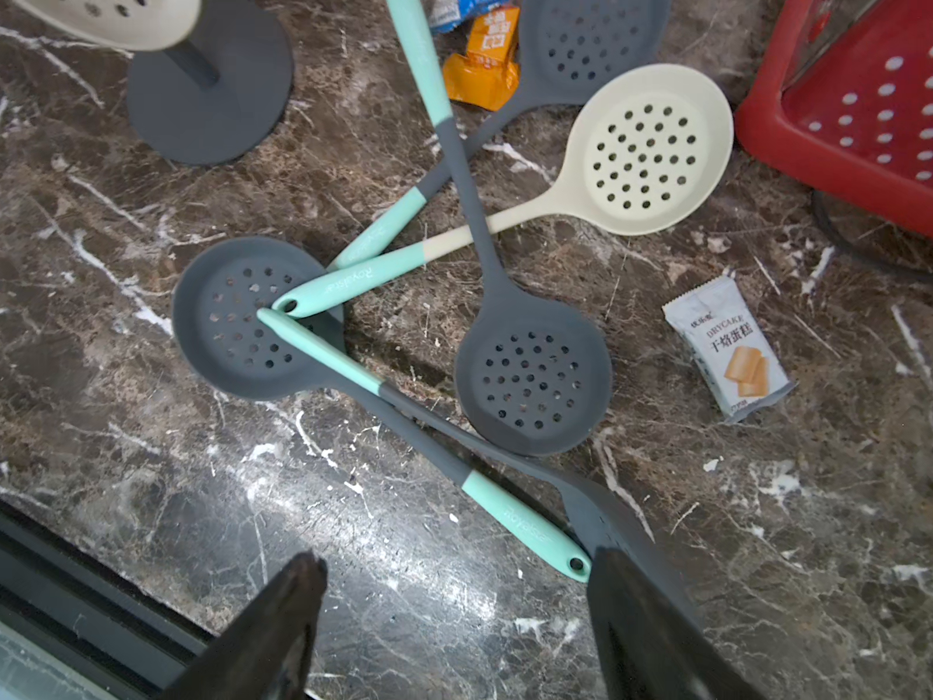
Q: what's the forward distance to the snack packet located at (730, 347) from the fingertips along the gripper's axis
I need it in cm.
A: 17.4
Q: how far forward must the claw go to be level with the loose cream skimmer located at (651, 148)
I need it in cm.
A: 24.4
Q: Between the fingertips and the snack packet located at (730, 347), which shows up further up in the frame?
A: the snack packet located at (730, 347)
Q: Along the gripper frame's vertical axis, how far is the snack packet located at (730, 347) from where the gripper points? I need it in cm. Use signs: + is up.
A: -3.0
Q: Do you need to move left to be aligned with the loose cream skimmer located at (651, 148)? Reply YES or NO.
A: NO
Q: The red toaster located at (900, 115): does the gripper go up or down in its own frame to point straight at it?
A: up
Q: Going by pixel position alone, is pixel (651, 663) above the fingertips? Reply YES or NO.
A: NO
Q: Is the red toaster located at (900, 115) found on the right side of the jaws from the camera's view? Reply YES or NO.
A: YES
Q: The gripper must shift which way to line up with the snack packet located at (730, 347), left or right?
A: right
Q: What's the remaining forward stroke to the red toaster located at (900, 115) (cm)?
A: 18.7
